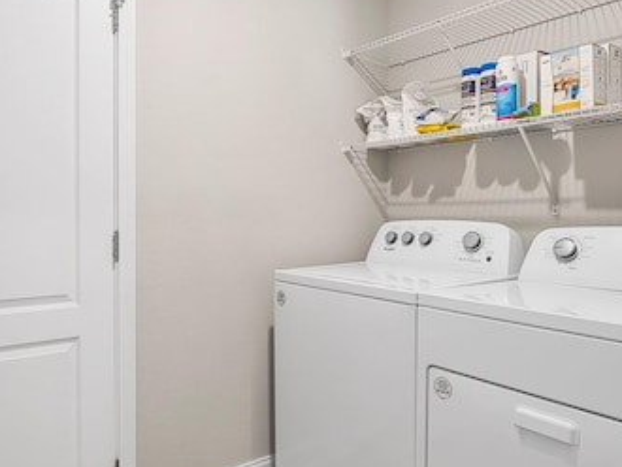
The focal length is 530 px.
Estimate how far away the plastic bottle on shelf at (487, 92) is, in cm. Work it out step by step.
Opposite edges: (487, 62), (487, 122)
Physical size ≈ 21.2 cm
Size in pixels = 122 − 62 = 60 px
Depth = focal length × physical size / size in pixels = 530 × 21.2 / 60 = 187.3 cm
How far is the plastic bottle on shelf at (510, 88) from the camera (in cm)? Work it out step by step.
Opposite edges: (508, 55), (508, 119)
Physical size ≈ 21.7 cm
Size in pixels = 119 − 55 = 64 px
Depth = focal length × physical size / size in pixels = 530 × 21.7 / 64 = 179.7 cm
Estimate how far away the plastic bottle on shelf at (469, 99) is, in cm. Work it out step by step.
Opposite edges: (470, 67), (468, 125)
Physical size ≈ 21.3 cm
Size in pixels = √((470 − 468)² + (125 − 67)²) = 58 px
Depth = focal length × physical size / size in pixels = 530 × 21.3 / 58 = 194.6 cm
